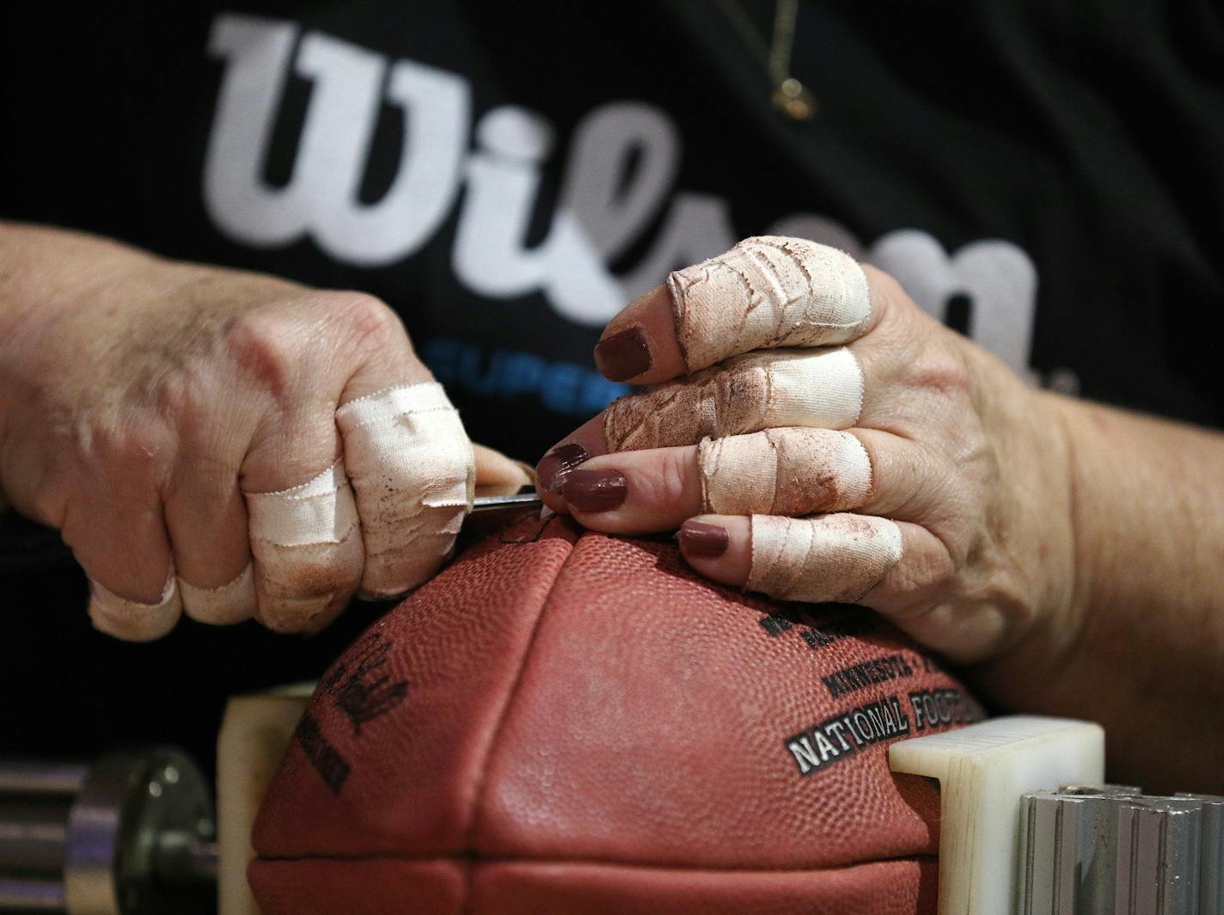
Question: What's the actual width across the white tape on finger at 741,401? (Unit: cm)
Answer: 1.8 centimetres

Question: How far away does the white tape on finger at 741,401 sit from the point where this was shot? (Unit: cm)
Answer: 41.9 centimetres

